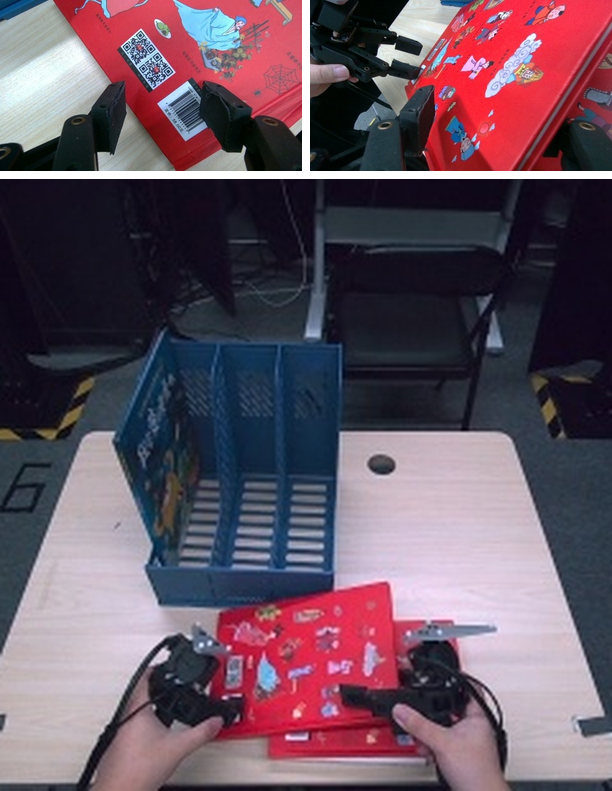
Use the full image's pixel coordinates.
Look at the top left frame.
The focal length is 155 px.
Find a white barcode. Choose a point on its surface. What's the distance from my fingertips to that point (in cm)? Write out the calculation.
Where the fingertips would meet: pixel (164, 94), depth ≈ 11.2 cm
White barcode: pixel (185, 107), depth ≈ 9.9 cm
Forward = object depth − fingertip depth = 9.9 − 11.2 = -1.3 cm
Right of the fingertips ≈ 1.2 cm
Down from the fingertips ≈ 0.7 cm
Distance = √(forward² + right² + down²) = √((-1.3)² + 1.2² + 0.7²) = 1.9 cm
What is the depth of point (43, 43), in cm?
13.2
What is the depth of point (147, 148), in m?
0.122
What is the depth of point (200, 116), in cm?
9.7
